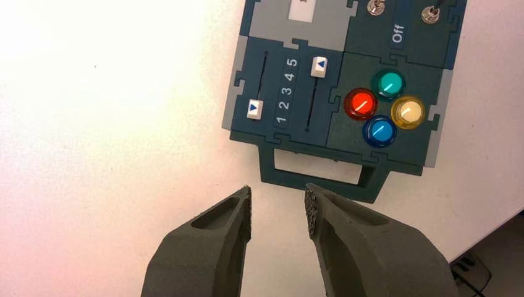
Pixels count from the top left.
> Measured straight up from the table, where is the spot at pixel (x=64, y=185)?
0.000 m
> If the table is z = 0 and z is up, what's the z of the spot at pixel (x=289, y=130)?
0.088 m
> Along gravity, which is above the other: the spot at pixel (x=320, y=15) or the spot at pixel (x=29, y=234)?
the spot at pixel (x=320, y=15)
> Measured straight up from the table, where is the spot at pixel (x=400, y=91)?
0.093 m
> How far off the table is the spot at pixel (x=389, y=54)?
0.088 m
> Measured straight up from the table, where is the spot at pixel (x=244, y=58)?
0.088 m
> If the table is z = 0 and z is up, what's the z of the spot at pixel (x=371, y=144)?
0.091 m
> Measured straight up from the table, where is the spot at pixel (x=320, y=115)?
0.088 m
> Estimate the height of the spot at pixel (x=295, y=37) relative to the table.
0.087 m
